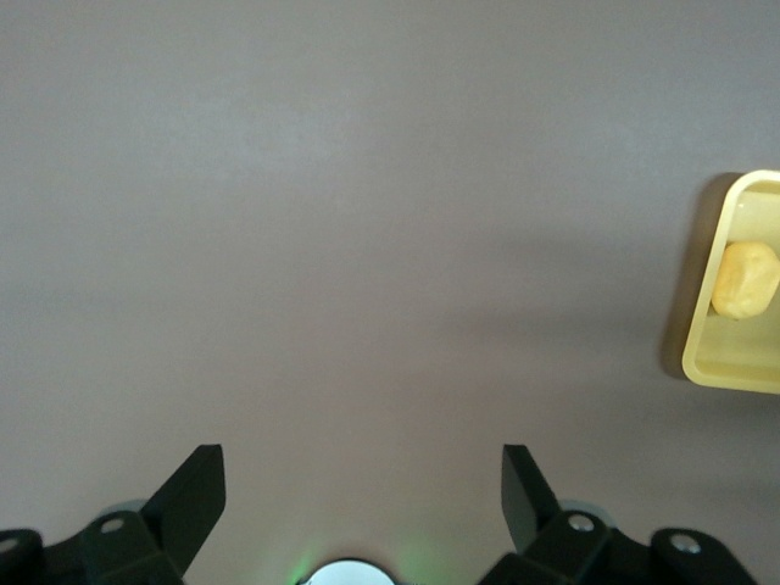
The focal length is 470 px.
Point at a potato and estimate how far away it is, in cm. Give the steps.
Pixel: (746, 279)
Endpoints: (736, 320), (758, 241)
Size in the image = √((758 − 736)² + (320 − 241)²) = 82 px
Actual size ≈ 9.5 cm
Distance from the camera = focal length × actual size ÷ size in the image = 470 × 9.5 ÷ 82 = 54.5 cm
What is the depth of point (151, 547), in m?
0.096
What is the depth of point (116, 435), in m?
0.688
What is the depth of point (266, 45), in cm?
55.1
